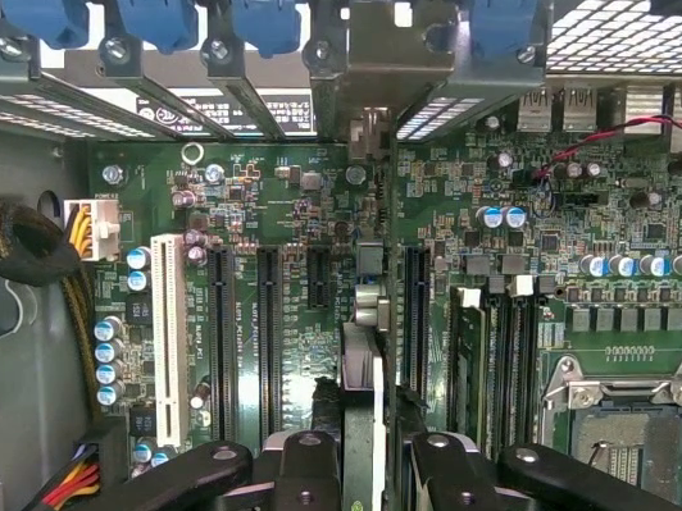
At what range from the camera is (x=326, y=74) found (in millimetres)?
103

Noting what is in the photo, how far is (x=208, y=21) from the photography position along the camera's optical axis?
0.094 m

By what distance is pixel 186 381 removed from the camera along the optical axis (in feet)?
0.699

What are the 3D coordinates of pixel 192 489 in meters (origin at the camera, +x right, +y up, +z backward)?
(-0.025, -0.040, -0.087)

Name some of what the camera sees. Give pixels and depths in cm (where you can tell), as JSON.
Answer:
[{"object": "green motherboard", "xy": [289, 226], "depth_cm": 21.1}, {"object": "gpu", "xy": [368, 354]}, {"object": "CPU socket", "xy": [630, 424], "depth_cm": 22.3}]

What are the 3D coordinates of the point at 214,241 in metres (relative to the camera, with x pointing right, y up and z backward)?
(-0.052, 0.006, -0.210)

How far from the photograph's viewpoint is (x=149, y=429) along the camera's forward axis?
214mm

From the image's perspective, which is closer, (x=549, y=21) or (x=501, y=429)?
(x=549, y=21)

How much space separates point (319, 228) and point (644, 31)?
12.9cm

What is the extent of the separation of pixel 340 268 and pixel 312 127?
0.061 metres

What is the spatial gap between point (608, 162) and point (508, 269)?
0.204ft

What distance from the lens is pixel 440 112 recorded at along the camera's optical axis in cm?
13.5

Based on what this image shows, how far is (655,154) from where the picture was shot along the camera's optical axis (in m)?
0.193

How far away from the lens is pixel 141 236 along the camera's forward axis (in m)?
0.209

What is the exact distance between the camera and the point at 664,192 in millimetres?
214

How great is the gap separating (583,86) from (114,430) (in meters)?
0.226

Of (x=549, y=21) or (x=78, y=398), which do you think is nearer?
(x=549, y=21)

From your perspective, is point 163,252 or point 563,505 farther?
point 163,252
